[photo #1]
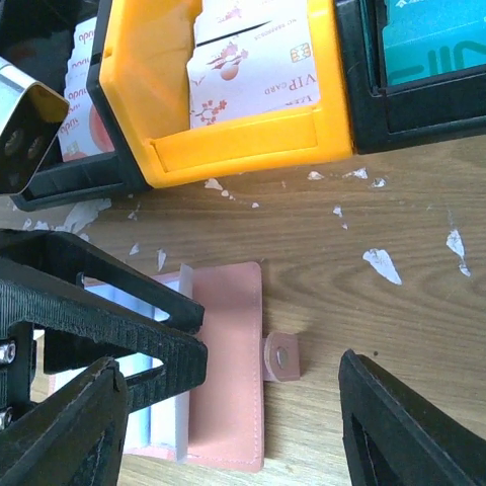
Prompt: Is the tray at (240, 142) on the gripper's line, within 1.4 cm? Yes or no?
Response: No

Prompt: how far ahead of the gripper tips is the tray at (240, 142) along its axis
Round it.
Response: 14 cm

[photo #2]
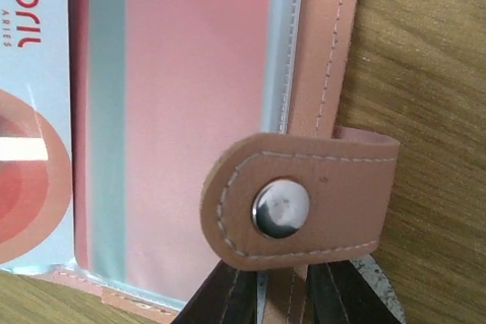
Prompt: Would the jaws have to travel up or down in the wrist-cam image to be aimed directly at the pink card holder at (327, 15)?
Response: Up

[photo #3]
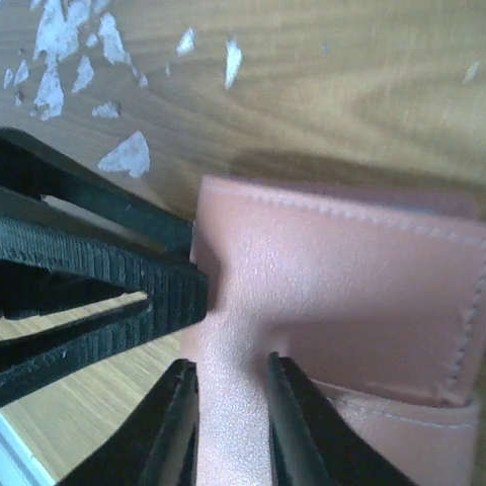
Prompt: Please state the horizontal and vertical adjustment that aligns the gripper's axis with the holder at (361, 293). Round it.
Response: 3 cm right, 3 cm up

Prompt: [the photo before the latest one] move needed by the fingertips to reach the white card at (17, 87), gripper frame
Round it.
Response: 7 cm left, 4 cm up, 2 cm forward

